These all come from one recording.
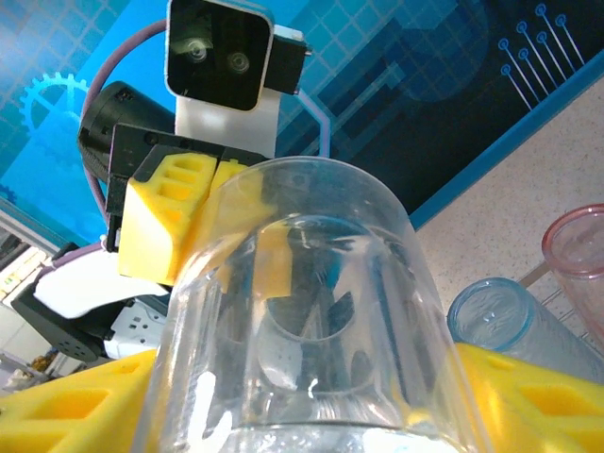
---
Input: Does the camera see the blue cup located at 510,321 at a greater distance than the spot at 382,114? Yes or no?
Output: no
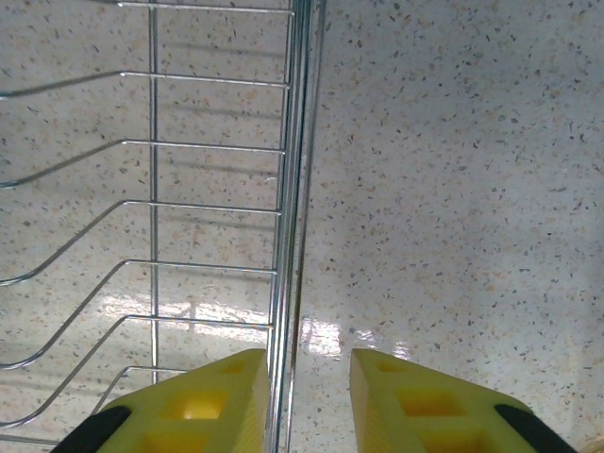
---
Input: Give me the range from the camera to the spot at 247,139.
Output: about 0.200 meters
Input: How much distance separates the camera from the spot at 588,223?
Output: about 0.195 meters
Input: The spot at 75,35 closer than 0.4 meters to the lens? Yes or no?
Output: yes
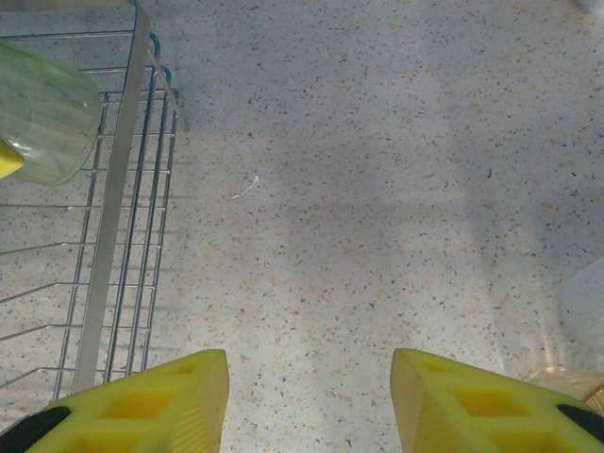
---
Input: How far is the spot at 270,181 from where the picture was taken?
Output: about 0.299 meters
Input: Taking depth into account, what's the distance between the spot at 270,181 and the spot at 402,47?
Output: about 0.159 meters
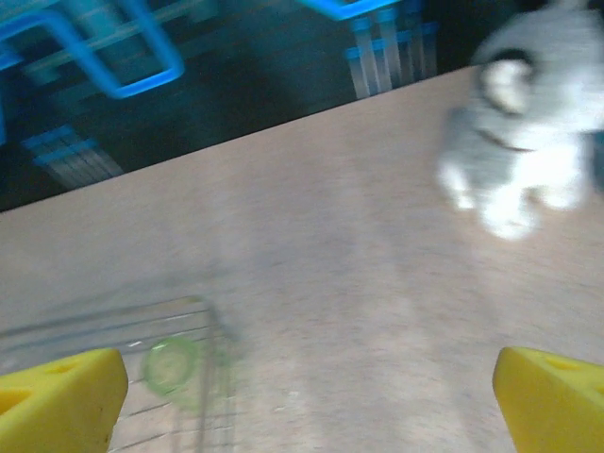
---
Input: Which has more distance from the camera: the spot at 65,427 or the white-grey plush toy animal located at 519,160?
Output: the white-grey plush toy animal located at 519,160
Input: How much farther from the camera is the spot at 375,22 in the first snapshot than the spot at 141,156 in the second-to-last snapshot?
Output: 0.369 meters
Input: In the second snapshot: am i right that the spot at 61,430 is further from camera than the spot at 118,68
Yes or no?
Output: yes
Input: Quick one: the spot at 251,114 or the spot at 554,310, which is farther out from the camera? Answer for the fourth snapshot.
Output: the spot at 251,114
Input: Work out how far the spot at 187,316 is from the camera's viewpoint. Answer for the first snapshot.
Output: about 0.082 meters
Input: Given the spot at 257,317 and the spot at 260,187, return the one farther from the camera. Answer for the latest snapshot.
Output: the spot at 260,187
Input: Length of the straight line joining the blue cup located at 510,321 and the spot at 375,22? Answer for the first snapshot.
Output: about 0.527 meters
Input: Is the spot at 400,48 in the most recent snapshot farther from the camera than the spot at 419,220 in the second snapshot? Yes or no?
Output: yes
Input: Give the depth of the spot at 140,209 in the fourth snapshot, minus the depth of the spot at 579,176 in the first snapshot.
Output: 0.163 meters
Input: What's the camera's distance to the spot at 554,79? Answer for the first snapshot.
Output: about 0.663 meters
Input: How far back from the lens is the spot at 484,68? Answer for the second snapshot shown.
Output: about 0.184 meters
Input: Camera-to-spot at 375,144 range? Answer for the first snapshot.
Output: about 0.685 meters
